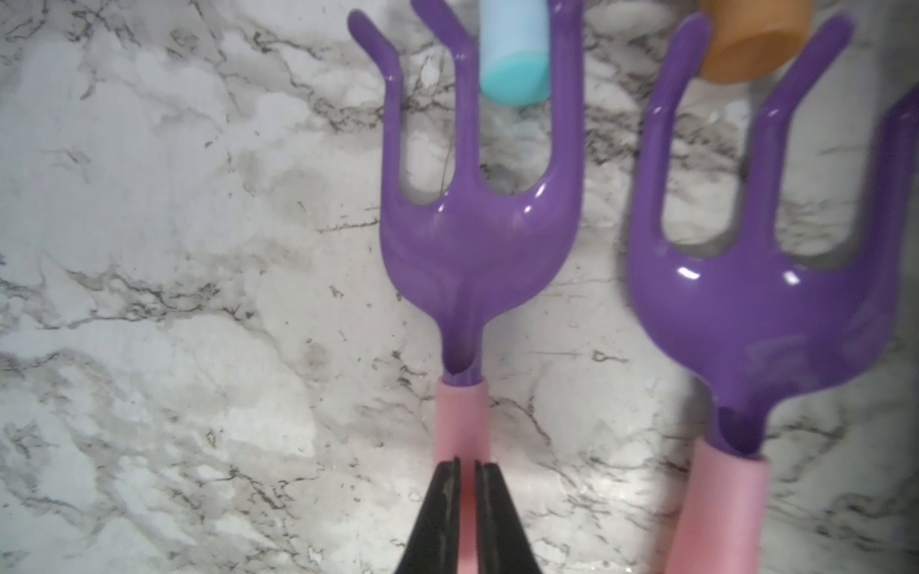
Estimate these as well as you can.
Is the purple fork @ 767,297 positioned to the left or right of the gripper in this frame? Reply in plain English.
The purple fork @ 767,297 is positioned to the gripper's right.
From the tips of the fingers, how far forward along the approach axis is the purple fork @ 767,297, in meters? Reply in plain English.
Projected onto the approach axis, the distance from the fingertips to the purple fork @ 767,297 comes to 0.021 m.
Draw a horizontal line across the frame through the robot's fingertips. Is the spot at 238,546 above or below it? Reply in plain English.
The spot at 238,546 appears below the robot's fingertips in the frame.
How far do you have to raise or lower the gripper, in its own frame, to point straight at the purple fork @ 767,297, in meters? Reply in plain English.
The up/down offset of the purple fork @ 767,297 from the tool axis, in gripper coordinates, is 0.045 m up.
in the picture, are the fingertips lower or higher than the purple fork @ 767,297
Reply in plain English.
In the picture, the fingertips appear lower than the purple fork @ 767,297.
